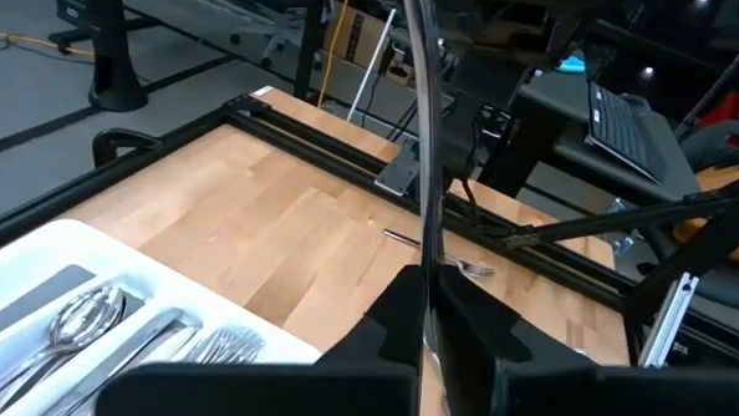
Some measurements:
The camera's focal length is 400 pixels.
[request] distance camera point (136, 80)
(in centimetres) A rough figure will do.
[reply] 222 centimetres.
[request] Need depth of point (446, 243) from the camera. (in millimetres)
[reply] Roughly 623 millimetres from the viewpoint.
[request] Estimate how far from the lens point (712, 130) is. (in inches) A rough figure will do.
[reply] Looks like 58 inches.
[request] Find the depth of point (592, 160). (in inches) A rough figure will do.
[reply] Depth: 35 inches.
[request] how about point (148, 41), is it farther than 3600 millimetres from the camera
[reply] no
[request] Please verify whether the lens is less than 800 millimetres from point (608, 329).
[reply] yes
